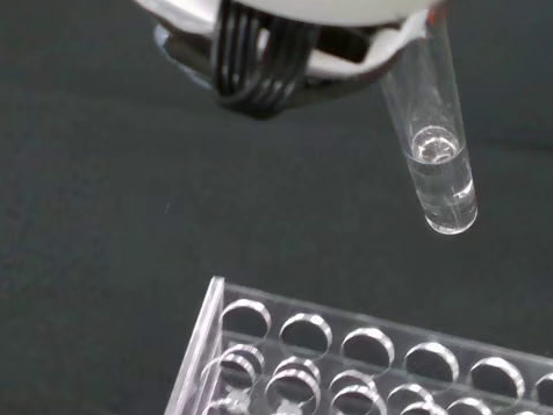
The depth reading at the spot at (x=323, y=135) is 44 cm.
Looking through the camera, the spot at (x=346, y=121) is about 45 cm away.
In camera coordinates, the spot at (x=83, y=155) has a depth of 41 cm.
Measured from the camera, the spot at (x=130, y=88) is 45 cm away.
